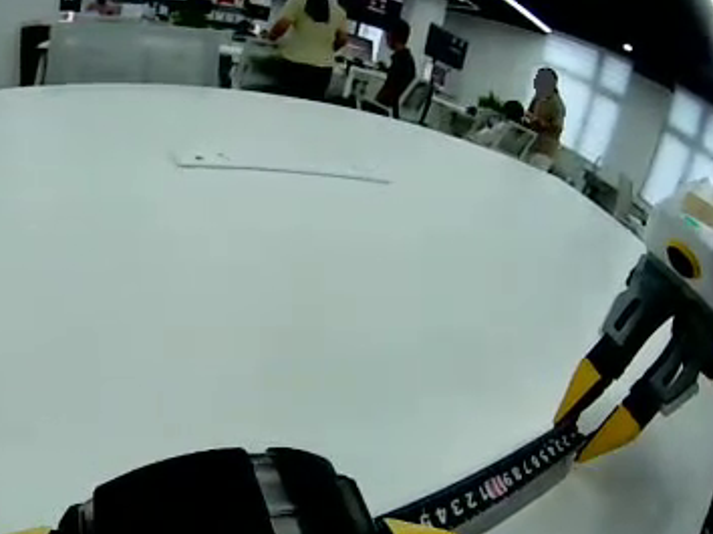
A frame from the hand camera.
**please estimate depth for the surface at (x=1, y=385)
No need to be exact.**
Measured from the camera, the surface at (x=1, y=385) is 6 inches away.

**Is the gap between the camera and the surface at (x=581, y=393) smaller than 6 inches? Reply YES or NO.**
NO.

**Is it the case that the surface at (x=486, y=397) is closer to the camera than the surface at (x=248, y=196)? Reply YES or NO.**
YES.

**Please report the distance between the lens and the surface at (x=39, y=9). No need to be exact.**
As far as I can tell, the surface at (x=39, y=9) is 143 inches from the camera.

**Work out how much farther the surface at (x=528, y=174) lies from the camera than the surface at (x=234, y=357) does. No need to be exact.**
Depth-wise, the surface at (x=528, y=174) exceeds the surface at (x=234, y=357) by 37 inches.

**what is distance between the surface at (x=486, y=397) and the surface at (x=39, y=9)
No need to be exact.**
The surface at (x=486, y=397) and the surface at (x=39, y=9) are 245 inches apart.

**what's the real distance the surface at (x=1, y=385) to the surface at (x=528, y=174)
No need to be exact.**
A straight line from the surface at (x=1, y=385) to the surface at (x=528, y=174) would be 50 inches long.

